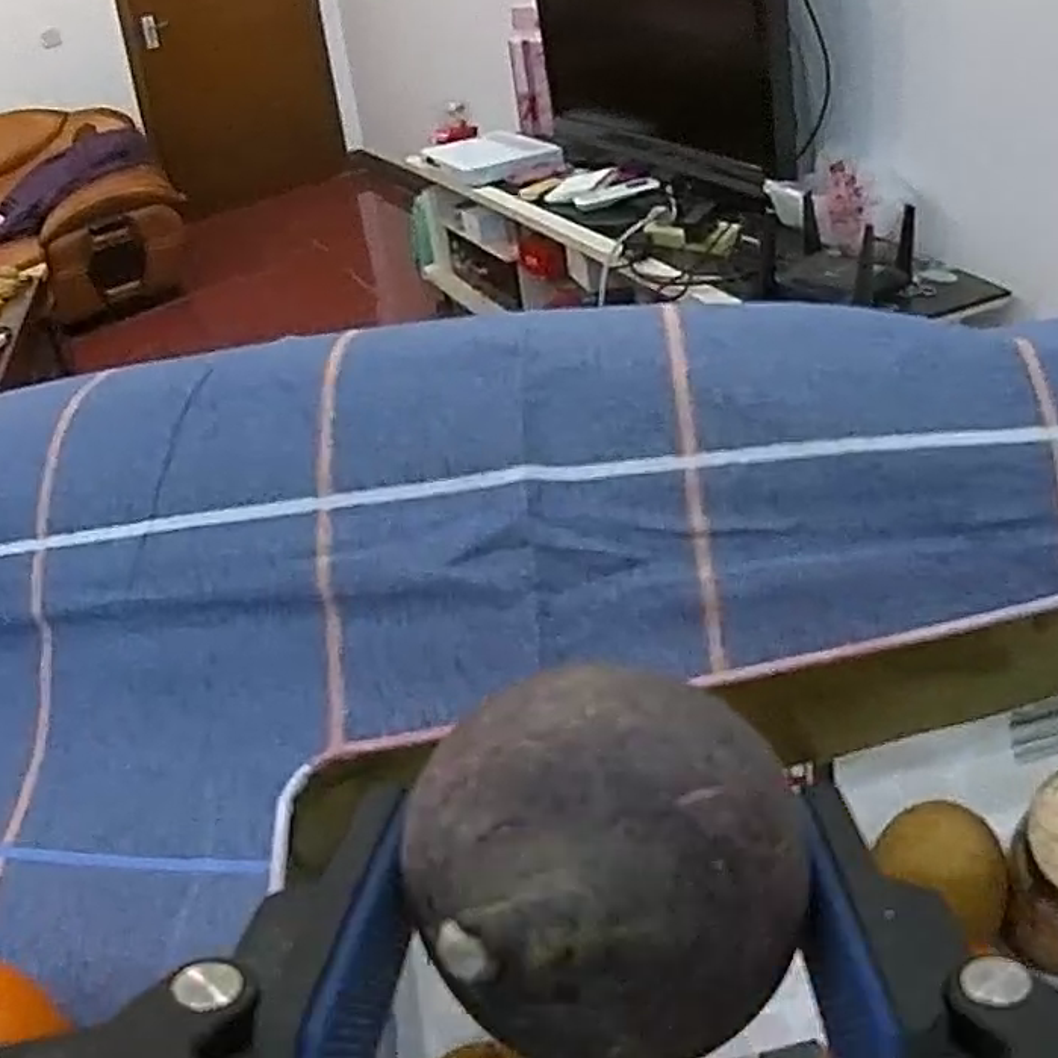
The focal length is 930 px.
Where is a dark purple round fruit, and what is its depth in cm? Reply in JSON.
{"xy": [606, 872], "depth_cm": 8.5}
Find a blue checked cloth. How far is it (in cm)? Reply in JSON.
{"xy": [41, 647], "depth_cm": 22.5}
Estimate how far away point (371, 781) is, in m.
0.156
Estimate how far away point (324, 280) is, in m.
2.837
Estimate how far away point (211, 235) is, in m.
3.503
